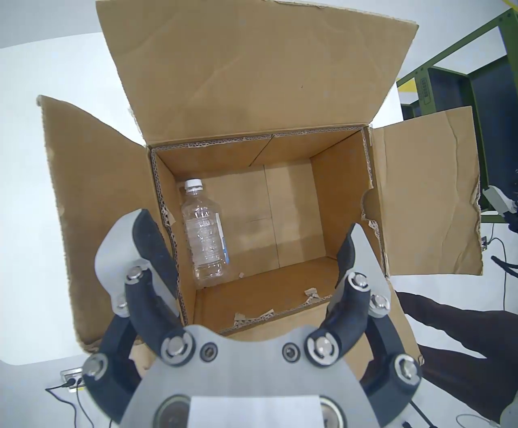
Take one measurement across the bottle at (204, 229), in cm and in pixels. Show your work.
True span ≈ 17.2 cm
Opposite edges: (195, 179), (214, 278)
Apparent span = √((214 − 195)² + (278 − 179)²) = 101 px
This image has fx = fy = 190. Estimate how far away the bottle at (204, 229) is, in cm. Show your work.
Distance from the camera = focal length × true span ÷ apparent span = 190 × 17.2 ÷ 101 = 32.4 cm
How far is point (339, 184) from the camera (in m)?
0.354
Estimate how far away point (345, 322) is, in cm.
6.8
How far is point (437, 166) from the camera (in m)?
0.245
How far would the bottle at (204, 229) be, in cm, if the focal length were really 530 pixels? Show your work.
Distance from the camera = focal length × true span ÷ apparent span = 530 × 17.2 ÷ 101 = 90.3 cm
